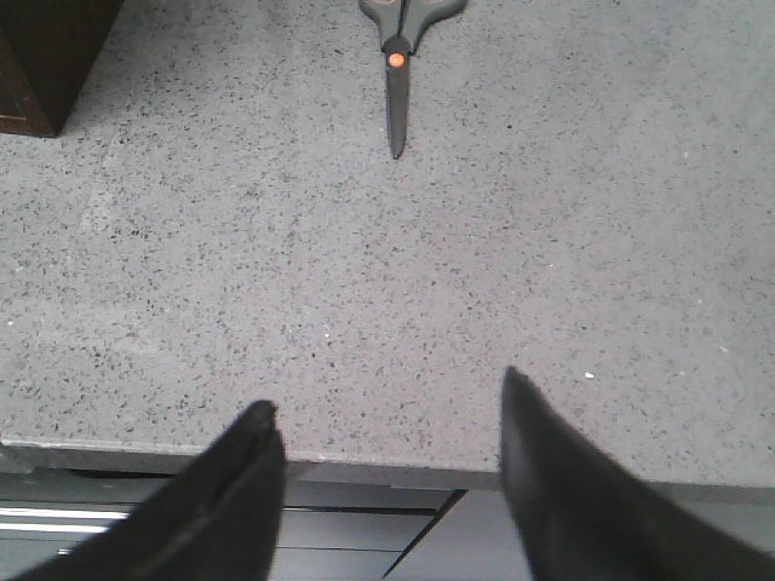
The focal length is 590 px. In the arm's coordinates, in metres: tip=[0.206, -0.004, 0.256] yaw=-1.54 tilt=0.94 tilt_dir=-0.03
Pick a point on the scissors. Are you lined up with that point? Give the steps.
Scissors: at (402, 21)
Going straight down, the gripper lands at: (371, 561)
Error right in the picture: about 0.020 m
Error up in the picture: about 0.340 m
Picture right, in the arm's axes = (cos(yaw), sin(yaw)) = (cos(-1.54), sin(-1.54)) = (0.031, -1.000)
Picture up, in the arm's axes = (-sin(yaw), cos(yaw)) = (1.000, 0.031)
Move = error right * picture right + error up * picture up = 0.020 * (0.031, -1.000) + 0.340 * (1.000, 0.031) = (0.341, -0.009) m
Target = tip + move = (0.206, -0.004) + (0.341, -0.009) = (0.547, -0.013) m
Length of the move = sqrt(0.341^2 + (-0.009)^2) = 0.341 m
Lined up (within 0.02 m)? 0.341 >= 0.02, so no
